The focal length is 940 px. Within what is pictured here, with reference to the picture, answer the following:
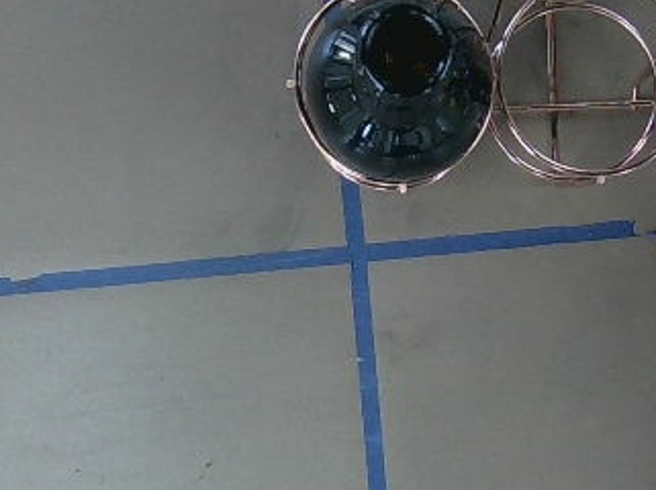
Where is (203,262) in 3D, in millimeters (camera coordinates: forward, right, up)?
(529, -68, -10)

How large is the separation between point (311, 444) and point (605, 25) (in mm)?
283

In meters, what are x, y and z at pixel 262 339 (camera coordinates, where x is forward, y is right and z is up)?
(0.528, -0.036, -0.053)

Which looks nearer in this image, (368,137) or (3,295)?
(368,137)

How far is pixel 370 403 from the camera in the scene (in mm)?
524

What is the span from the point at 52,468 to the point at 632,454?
32.4 cm

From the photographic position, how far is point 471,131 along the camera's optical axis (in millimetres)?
351

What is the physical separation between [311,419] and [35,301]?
0.541 feet

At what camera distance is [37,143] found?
53.4 cm

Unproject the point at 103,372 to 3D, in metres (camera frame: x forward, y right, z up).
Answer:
(0.535, -0.123, -0.071)

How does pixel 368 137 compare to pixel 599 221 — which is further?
pixel 599 221

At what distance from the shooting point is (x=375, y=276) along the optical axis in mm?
522

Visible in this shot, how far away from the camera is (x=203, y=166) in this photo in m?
0.527

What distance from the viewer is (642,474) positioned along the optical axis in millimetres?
513

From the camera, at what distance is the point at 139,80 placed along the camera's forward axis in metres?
0.529

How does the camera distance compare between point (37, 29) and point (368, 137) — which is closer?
point (368, 137)

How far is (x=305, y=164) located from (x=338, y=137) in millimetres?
166

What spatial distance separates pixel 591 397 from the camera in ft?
1.687

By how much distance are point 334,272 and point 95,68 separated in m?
0.170

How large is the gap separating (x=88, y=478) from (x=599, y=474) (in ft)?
0.937

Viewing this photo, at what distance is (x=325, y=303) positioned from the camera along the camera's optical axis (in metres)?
0.524
